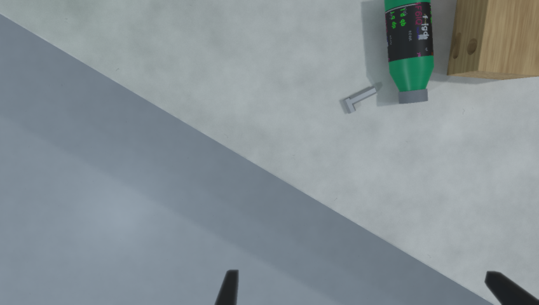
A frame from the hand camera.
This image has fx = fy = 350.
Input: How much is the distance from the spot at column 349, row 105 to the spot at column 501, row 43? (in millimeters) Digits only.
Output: 159
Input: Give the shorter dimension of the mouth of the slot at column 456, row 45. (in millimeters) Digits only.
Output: 12
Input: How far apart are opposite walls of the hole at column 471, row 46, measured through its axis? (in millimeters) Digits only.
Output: 17
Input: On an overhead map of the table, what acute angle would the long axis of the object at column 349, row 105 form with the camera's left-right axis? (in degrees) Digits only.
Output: 26
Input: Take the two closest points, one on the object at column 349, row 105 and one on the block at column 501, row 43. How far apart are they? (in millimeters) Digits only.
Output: 86
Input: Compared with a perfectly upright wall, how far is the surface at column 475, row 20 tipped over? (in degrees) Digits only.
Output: 0
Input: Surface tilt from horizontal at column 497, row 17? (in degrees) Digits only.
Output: 0
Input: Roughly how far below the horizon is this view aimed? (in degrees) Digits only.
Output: 82
